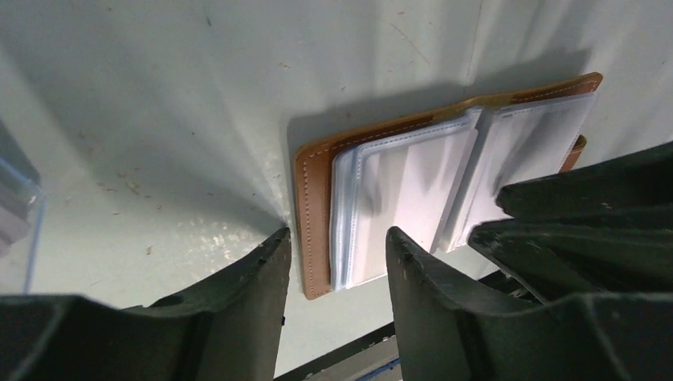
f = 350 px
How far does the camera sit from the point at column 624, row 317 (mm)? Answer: 32 millimetres.
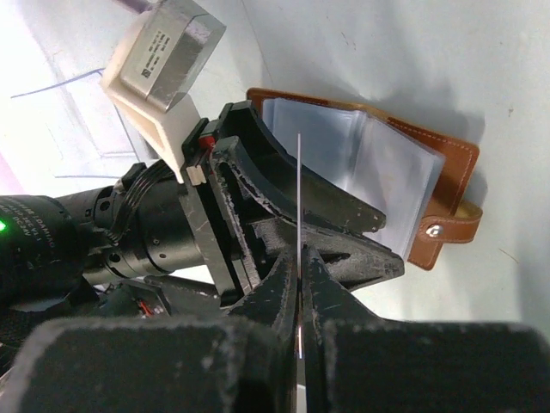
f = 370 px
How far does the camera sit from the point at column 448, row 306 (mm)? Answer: 278 millimetres.
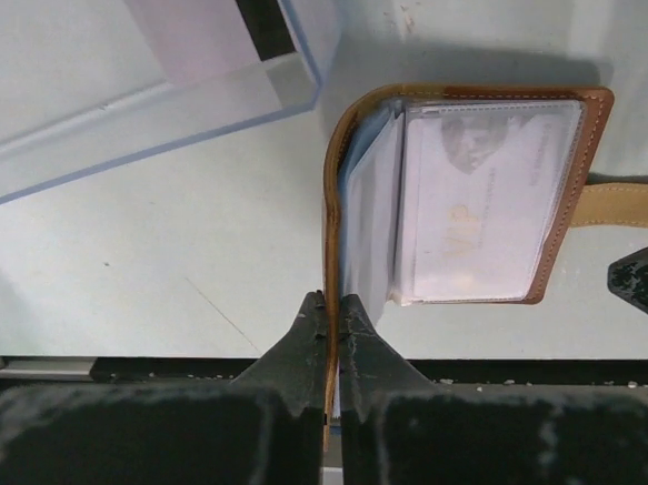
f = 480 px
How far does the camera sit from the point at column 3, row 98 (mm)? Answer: 207 millimetres.
